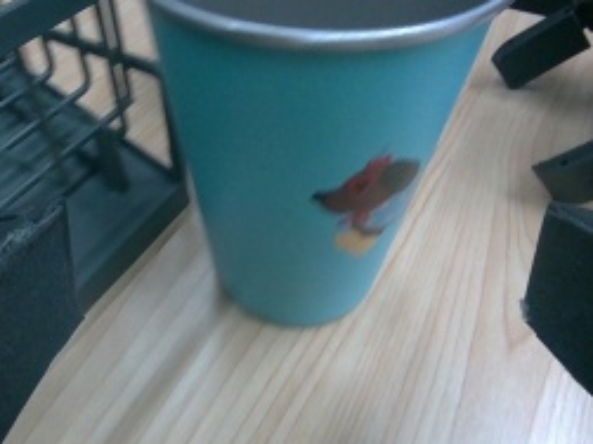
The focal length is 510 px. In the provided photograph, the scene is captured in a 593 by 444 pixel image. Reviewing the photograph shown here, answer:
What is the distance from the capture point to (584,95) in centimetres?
27.3

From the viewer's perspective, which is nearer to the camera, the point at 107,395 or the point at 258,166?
the point at 258,166

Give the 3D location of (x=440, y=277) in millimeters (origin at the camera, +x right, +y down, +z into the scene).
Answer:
(52, 20, 192)

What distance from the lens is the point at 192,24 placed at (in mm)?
85

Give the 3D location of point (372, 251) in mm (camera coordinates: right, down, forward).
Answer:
(21, 8, 147)

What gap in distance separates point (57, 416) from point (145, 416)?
0.087 feet

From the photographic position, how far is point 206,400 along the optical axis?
0.157 meters

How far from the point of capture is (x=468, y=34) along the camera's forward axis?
0.094 m

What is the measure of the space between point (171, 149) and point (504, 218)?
0.135 m

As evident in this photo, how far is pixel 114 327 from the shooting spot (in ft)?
0.560

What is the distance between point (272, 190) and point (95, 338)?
9.3 cm

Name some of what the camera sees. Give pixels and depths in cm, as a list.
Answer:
- teal cup (324,119): 9.7 cm

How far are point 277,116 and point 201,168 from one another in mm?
34

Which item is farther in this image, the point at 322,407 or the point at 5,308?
the point at 322,407

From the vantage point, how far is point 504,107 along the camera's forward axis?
0.264 meters

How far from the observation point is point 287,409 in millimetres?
156

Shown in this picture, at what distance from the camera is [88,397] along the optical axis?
0.507ft

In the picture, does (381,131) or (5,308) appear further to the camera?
(381,131)
